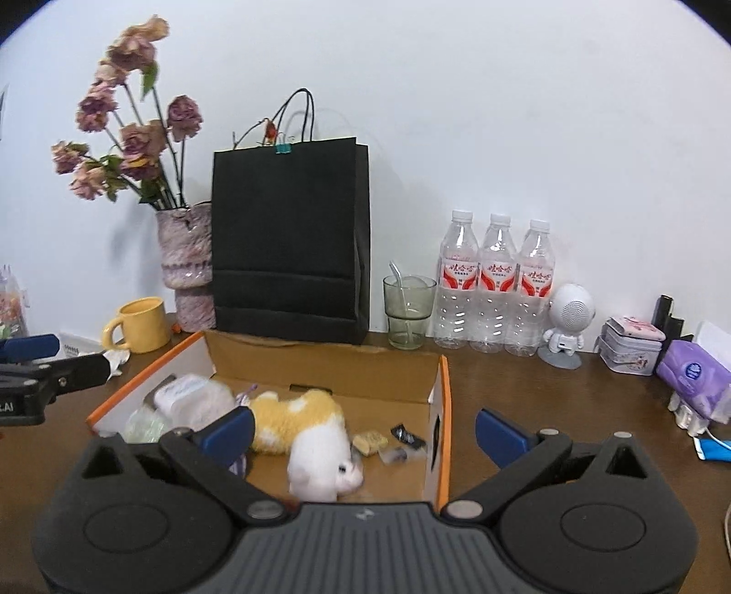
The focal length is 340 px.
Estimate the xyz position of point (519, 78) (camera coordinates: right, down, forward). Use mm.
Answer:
(254, -418, 408)

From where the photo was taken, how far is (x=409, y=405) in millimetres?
417

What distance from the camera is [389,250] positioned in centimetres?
58.4

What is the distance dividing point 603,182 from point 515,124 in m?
0.18

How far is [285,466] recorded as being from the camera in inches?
12.18

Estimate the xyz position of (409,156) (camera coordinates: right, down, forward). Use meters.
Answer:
(0.070, -0.288, 0.510)

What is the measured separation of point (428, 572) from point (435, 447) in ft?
0.89

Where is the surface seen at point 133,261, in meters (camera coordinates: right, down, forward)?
(-0.611, -0.178, 0.724)

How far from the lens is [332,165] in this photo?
17.12 inches

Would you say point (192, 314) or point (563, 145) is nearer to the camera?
point (563, 145)

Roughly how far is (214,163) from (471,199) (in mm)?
430

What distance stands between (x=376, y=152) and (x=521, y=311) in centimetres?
35.9

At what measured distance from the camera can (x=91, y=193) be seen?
40.6cm

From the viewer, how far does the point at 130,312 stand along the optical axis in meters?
0.55

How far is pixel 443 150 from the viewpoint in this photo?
494 millimetres

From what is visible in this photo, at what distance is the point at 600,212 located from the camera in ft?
1.52

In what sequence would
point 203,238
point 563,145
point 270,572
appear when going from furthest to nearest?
1. point 203,238
2. point 563,145
3. point 270,572

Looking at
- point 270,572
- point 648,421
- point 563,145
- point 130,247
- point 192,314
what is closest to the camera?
point 270,572

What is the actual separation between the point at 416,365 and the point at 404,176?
12.74 inches

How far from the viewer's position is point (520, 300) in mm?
510

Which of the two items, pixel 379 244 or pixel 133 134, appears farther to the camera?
pixel 379 244

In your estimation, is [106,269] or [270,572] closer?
[270,572]

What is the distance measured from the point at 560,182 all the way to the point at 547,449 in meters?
0.55
